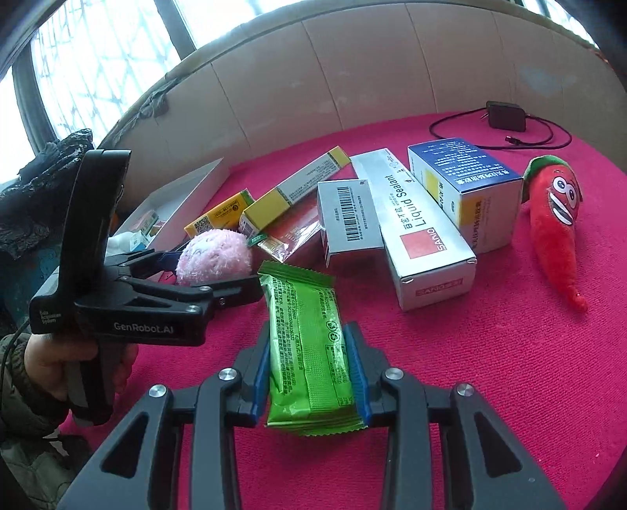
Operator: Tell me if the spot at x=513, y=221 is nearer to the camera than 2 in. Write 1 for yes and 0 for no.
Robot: 0
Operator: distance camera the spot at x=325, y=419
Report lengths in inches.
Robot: 3.3 in
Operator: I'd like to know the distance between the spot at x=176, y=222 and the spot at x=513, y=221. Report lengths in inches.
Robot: 14.4 in
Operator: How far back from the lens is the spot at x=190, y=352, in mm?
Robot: 161 mm
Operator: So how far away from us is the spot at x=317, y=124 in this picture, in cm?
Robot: 42.2 cm
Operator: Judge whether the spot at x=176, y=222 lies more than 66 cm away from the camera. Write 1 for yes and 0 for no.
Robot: 0
